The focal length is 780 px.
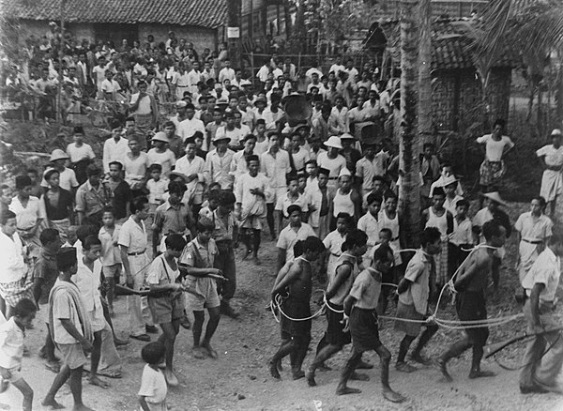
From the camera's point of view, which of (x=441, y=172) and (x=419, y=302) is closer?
(x=419, y=302)

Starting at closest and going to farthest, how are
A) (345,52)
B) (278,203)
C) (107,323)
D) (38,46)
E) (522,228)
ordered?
(107,323) < (522,228) < (278,203) < (38,46) < (345,52)

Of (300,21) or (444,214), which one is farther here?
(300,21)

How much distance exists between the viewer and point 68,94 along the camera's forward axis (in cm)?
1480

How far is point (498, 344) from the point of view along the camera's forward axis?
319 inches

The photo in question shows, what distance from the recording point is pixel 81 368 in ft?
21.6

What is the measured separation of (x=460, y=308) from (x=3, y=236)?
444cm

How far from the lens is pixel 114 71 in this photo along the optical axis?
656 inches

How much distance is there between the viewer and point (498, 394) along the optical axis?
7145 mm

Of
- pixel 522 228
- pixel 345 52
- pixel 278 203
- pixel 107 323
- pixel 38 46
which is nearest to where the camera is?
pixel 107 323

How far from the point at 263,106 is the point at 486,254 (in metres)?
6.97

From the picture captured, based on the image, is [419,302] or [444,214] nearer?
[419,302]

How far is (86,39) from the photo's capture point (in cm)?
1958

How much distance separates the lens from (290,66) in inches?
706

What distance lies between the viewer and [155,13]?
20797 millimetres

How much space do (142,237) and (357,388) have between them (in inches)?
110

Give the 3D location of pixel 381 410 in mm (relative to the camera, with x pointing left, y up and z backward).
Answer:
(-907, -1861, -7078)

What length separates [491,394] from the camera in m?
7.18

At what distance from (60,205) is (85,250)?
2.35 metres

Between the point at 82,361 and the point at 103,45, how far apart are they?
47.7 ft

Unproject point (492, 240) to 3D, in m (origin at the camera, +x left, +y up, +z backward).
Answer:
(-2.06, -0.34, -7.64)

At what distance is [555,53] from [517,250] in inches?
105

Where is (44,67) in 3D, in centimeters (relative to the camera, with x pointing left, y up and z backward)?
(451, 263, -1483)
